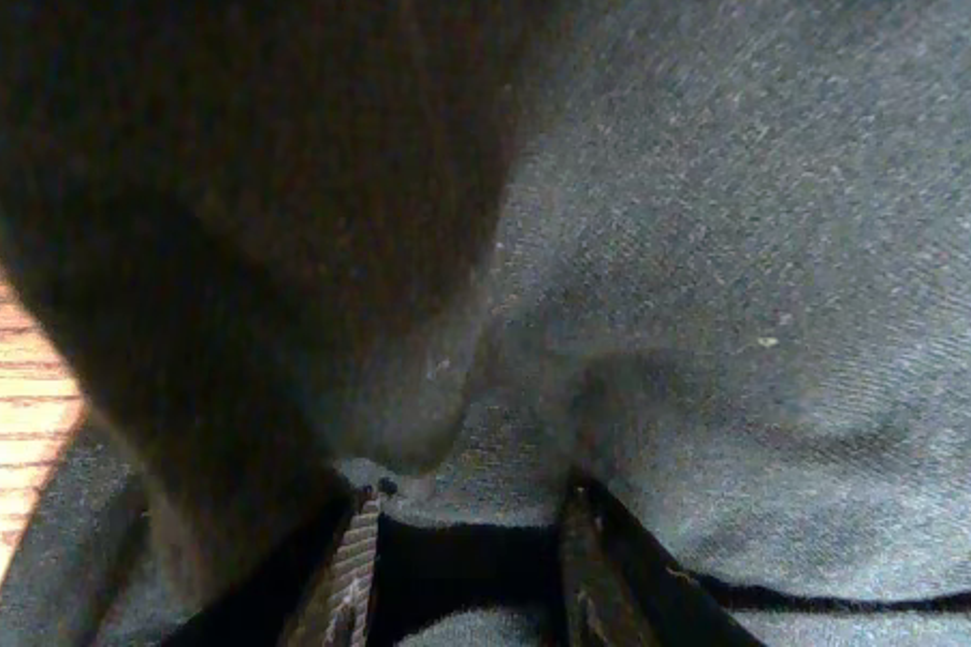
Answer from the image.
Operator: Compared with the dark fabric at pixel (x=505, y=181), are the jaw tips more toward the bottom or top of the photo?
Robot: bottom
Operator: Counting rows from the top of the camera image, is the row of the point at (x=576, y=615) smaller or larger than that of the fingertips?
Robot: larger
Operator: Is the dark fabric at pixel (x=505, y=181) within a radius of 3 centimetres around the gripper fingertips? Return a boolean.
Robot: false
